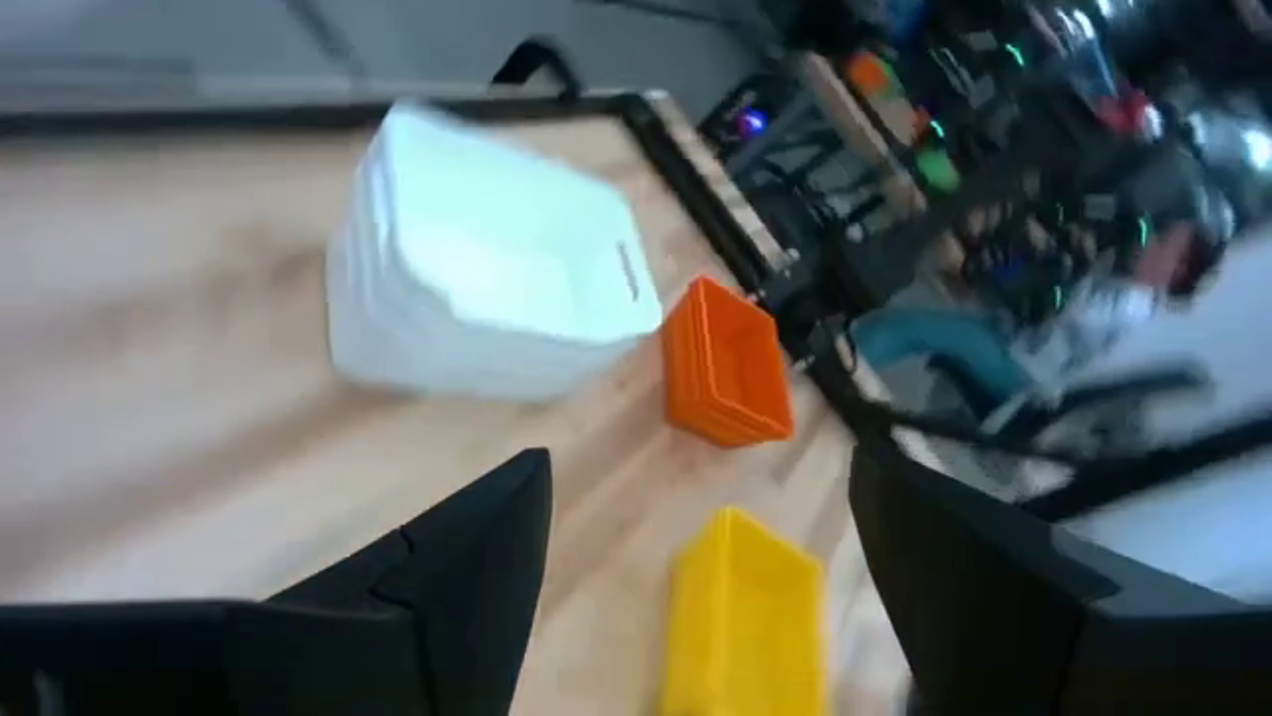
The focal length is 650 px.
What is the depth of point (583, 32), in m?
2.869
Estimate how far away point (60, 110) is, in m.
0.374
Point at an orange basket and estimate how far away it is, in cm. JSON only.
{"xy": [744, 364], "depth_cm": 68.1}
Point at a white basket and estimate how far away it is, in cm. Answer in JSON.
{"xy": [491, 297], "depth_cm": 38.8}
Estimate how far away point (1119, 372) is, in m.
2.980
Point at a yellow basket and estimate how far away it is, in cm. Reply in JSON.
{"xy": [744, 645], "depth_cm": 52.7}
